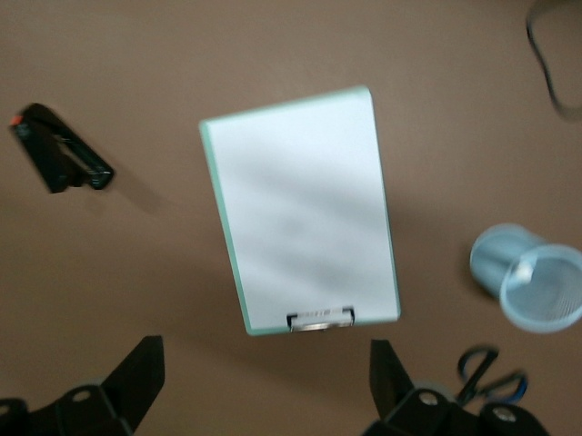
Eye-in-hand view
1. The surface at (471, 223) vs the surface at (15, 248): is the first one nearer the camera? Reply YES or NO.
YES
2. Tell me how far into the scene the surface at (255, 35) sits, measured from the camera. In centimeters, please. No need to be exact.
about 43 cm
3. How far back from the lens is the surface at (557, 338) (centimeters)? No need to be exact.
about 47 cm
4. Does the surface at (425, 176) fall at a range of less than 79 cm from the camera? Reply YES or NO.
YES
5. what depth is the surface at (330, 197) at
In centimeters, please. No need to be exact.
about 46 cm
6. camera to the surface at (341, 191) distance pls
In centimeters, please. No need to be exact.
about 46 cm
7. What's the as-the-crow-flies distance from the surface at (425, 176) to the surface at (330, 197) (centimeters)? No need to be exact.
about 12 cm
